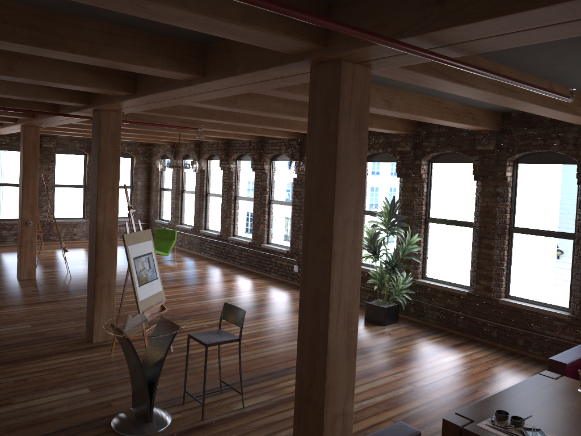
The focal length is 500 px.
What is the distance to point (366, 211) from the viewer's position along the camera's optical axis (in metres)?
9.54

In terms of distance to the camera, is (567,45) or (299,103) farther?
(299,103)

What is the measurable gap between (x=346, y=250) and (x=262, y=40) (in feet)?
4.63

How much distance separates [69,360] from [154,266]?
1460 mm

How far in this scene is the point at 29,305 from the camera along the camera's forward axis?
8318 millimetres

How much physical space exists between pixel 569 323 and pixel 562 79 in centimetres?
343

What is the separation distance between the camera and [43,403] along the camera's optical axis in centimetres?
493

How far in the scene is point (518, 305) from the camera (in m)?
7.09

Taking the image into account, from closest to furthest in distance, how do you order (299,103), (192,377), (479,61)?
(479,61) → (192,377) → (299,103)

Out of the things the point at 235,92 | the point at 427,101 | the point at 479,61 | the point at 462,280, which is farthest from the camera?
the point at 462,280

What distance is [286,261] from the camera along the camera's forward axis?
1114 cm

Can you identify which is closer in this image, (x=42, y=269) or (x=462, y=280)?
(x=462, y=280)

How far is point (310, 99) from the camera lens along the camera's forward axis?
336 cm

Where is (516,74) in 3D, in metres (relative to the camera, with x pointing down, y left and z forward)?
(-1.08, -2.04, 4.54)

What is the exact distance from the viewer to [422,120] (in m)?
6.46

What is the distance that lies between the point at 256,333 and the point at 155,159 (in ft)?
33.7

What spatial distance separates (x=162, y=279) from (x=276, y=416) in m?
6.45

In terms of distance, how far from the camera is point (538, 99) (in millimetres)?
4829

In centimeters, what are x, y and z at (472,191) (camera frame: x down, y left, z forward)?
(-6, -286, 787)

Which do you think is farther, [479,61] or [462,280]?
[462,280]

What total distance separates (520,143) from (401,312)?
344cm

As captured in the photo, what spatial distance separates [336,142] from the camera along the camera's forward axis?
316 centimetres

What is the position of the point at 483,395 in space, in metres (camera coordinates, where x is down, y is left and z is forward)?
(2.23, -2.14, 5.58)
